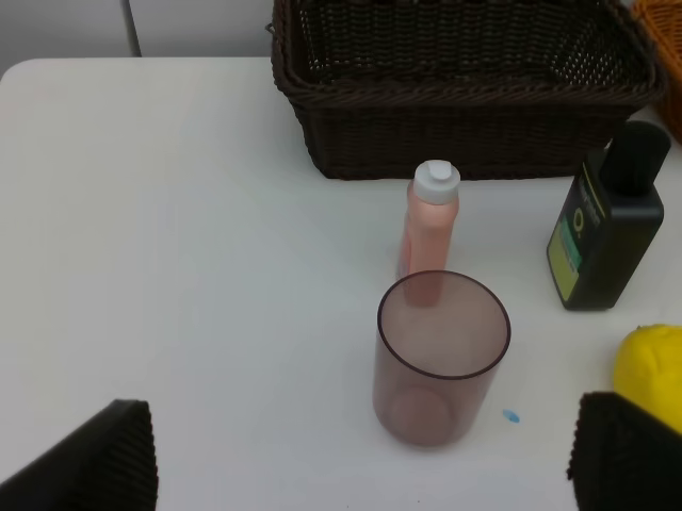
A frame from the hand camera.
Query: Which side of the photo, top or bottom, should a crop start from so that the dark green bottle near (604, 229) disappears before the cup?
Result: top
Query: If someone said the cup is to the right of the dark green bottle near (604, 229) in this photo, would they be right?
Result: no
Query: Working leftmost-first in the camera view, which should be grasped before the other, the dark green bottle near (604, 229) or the cup?
Result: the cup
